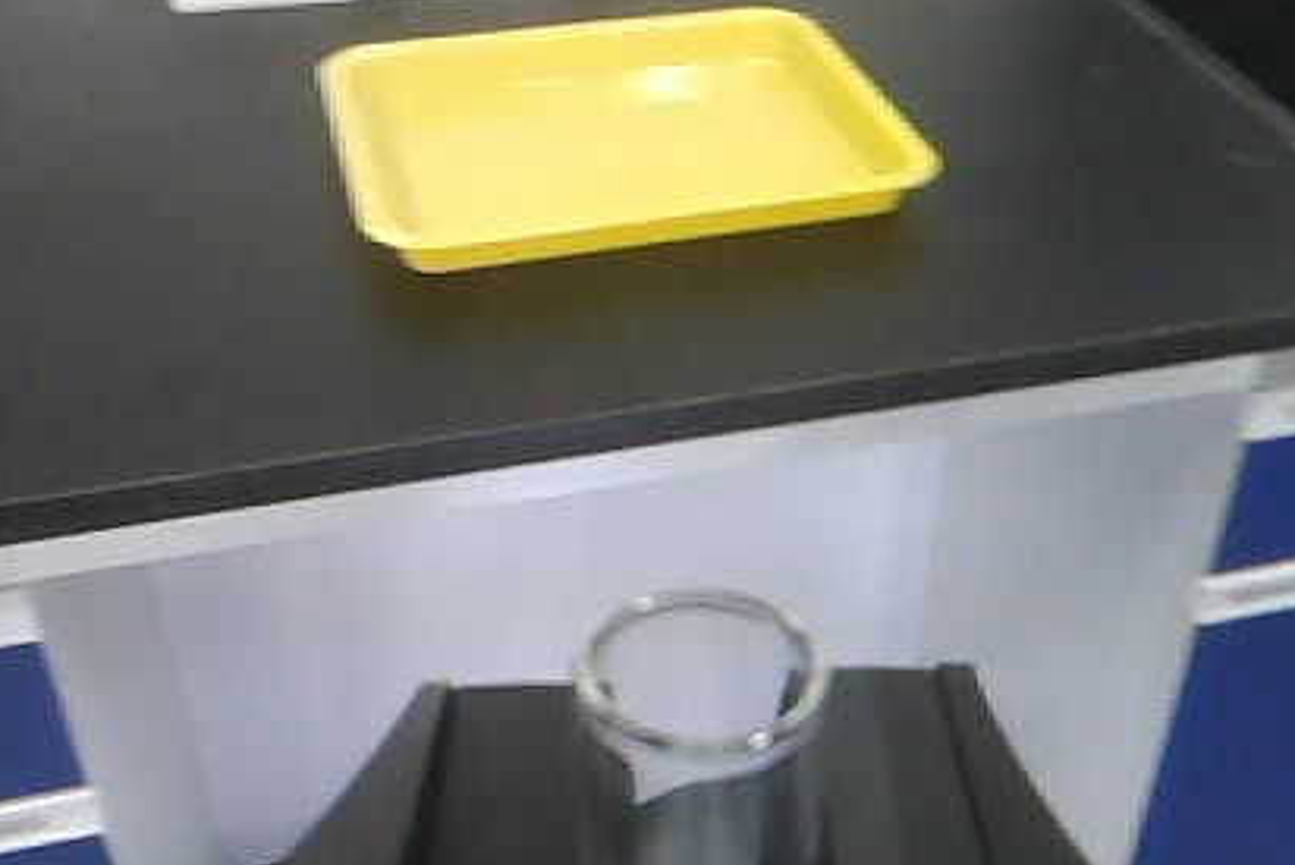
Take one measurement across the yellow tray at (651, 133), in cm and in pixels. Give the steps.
Real span ≈ 32.9 cm
Edge pixels: (342, 164), (892, 109)
Span in pixels = √((892 − 342)² + (164 − 109)²) = 553 px
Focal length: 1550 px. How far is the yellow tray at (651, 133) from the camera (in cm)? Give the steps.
Distance from the camera = focal length × real span / span in pixels = 1550 × 32.9 / 553 = 92.2 cm
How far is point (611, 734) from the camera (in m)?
0.103
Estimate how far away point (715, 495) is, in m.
1.305
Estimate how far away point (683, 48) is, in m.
1.039
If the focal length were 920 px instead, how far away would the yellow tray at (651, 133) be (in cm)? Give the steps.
Distance from the camera = focal length × real span / span in pixels = 920 × 32.9 / 553 = 54.7 cm
